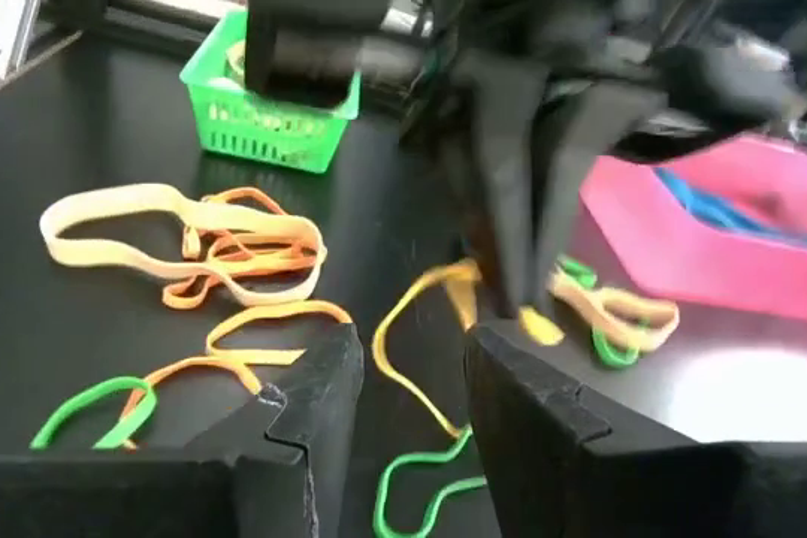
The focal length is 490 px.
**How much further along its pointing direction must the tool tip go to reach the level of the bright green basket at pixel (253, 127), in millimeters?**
~242 millimeters

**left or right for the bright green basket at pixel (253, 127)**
left

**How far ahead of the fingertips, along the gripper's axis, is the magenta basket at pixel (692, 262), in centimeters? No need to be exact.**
~21 centimeters

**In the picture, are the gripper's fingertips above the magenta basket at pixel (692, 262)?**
no

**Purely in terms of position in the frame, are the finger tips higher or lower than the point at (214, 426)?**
higher

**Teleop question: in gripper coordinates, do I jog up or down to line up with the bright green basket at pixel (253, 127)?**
up

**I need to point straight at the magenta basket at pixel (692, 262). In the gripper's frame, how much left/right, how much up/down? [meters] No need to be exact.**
0.21 meters to the right / 0.06 meters down

